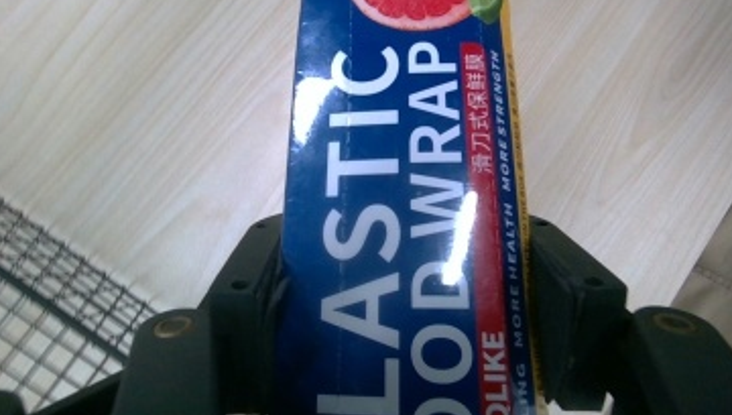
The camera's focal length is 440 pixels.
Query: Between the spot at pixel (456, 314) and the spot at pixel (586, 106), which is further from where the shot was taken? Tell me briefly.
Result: the spot at pixel (586, 106)
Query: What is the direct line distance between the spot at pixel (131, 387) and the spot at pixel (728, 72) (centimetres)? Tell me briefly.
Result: About 36.0cm, straight-line.
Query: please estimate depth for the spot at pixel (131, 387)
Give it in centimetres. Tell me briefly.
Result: About 5.5cm.
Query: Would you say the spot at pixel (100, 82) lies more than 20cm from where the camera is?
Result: Yes.
